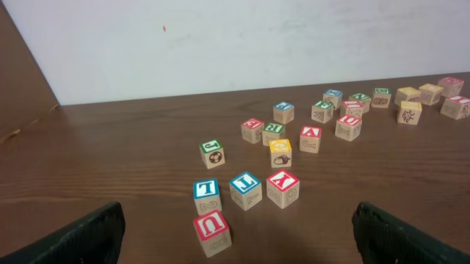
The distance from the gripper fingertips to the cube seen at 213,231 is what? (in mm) I estimate 163 millimeters.
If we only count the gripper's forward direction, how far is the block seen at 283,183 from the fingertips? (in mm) Still 160 millimeters.
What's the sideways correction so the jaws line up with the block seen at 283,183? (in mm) Roughly 56 millimeters right for the block seen at 283,183.
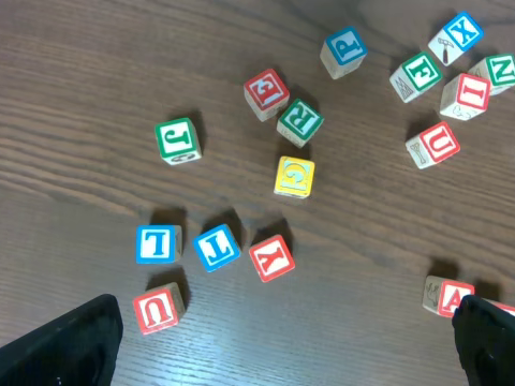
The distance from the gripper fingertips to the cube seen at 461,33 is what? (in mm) I estimate 331 millimeters.
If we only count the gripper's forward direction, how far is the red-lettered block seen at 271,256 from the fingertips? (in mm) Still 163 millimeters.
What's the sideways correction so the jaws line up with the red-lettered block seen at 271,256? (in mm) Roughly 10 millimeters left for the red-lettered block seen at 271,256.
